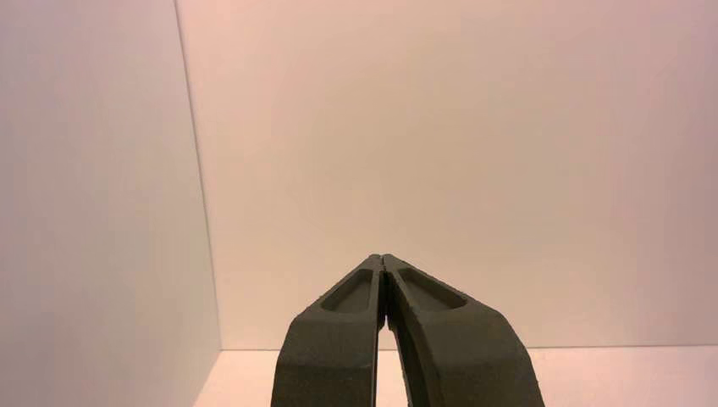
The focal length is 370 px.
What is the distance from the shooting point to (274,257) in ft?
1.909

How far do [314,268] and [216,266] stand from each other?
0.158 m

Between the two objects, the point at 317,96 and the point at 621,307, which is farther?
the point at 621,307

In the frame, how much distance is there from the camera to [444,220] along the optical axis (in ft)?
1.826

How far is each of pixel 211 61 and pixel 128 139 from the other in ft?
0.554

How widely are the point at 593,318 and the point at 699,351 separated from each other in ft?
0.709

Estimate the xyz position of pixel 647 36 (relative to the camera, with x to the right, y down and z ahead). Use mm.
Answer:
(379, -220, 475)

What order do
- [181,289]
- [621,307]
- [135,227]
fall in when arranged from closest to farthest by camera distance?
[135,227] → [181,289] → [621,307]

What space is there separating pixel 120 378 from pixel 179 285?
0.416 ft

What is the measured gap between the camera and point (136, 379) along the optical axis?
1.375ft

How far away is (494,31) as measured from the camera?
0.478 meters

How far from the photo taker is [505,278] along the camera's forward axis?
59.0 centimetres

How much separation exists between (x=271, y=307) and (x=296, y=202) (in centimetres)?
19.3

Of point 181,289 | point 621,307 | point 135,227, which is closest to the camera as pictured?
point 135,227

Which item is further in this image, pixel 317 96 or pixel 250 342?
pixel 250 342

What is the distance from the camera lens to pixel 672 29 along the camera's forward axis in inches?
18.58

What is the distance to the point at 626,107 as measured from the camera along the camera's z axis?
0.495 m

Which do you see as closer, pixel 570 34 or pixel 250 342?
pixel 570 34

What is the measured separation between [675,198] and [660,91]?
0.166 meters

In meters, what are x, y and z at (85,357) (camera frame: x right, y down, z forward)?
(-0.266, 0.150, 0.354)

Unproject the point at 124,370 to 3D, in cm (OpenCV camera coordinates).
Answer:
(-25.9, 18.5, 40.3)

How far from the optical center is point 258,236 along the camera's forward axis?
57.2 centimetres

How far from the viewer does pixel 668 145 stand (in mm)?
512
